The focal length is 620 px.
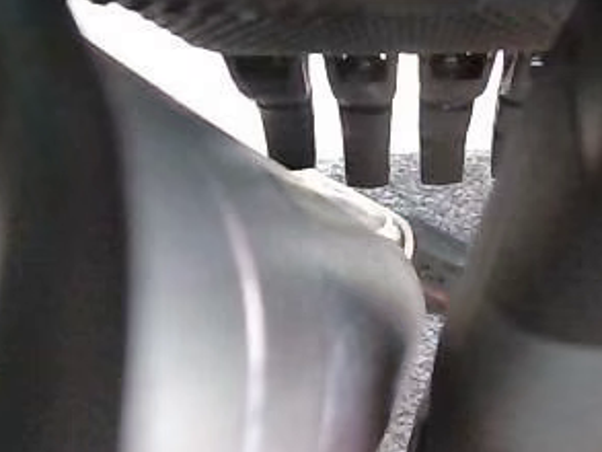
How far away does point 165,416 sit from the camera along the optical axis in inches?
2.60

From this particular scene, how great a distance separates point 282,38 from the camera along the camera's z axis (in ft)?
0.27

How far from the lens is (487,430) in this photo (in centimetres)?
8.1

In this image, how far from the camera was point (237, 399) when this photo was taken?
0.236 ft

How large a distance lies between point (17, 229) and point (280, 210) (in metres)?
0.03

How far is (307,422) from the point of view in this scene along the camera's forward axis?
0.265 feet

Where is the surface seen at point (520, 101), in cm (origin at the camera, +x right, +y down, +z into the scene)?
(4.7, -2.6, 12.5)

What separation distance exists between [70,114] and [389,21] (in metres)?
0.04

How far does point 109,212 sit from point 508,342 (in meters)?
0.05

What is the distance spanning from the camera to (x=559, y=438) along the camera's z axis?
2.89 inches

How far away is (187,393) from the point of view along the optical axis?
68 mm

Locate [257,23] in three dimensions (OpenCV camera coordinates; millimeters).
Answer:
(-5, -25, 78)

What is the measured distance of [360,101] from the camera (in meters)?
0.14

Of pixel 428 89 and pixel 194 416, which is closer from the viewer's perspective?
pixel 194 416

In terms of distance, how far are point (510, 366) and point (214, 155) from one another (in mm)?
45

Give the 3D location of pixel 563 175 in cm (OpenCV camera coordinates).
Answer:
(2.8, -0.5, 6.1)

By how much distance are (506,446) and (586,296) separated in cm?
2.7

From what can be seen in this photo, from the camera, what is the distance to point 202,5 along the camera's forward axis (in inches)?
2.89

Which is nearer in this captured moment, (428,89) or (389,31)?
(389,31)

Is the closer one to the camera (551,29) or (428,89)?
(551,29)
